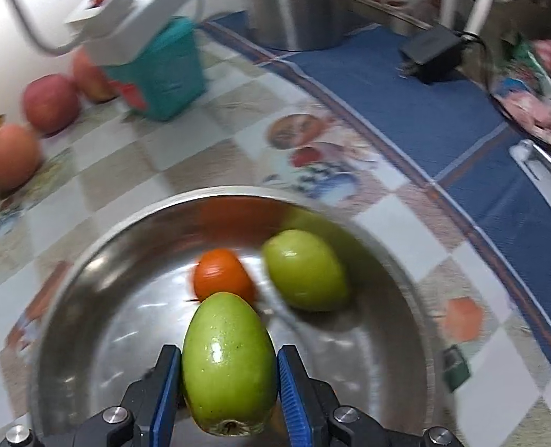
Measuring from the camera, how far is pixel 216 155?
0.260 m

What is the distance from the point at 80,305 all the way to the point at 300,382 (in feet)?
0.518

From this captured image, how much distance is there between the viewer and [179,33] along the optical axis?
0.242 m

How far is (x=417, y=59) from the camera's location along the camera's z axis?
11.34 inches

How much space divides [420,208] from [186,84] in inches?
9.16

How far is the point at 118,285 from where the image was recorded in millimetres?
193

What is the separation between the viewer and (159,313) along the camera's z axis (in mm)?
192

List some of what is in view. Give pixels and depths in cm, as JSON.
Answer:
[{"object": "orange", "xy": [221, 274], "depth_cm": 16.8}, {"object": "green fruit", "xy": [228, 363], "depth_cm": 9.8}]

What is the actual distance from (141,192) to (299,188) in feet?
0.409

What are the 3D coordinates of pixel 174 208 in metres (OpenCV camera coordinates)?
(-0.063, -0.010, 0.197)

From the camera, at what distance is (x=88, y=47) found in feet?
0.663

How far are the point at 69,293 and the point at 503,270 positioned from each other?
0.298 metres

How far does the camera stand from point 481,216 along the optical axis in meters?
0.217

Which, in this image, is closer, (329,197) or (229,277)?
(229,277)

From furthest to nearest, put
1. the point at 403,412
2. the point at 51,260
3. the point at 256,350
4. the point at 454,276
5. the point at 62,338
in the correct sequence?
the point at 51,260 > the point at 454,276 > the point at 62,338 > the point at 403,412 > the point at 256,350

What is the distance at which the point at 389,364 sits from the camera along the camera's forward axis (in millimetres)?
160

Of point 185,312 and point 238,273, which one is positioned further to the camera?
point 185,312

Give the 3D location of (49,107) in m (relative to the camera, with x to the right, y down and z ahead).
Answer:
(-0.244, -0.143, 0.284)
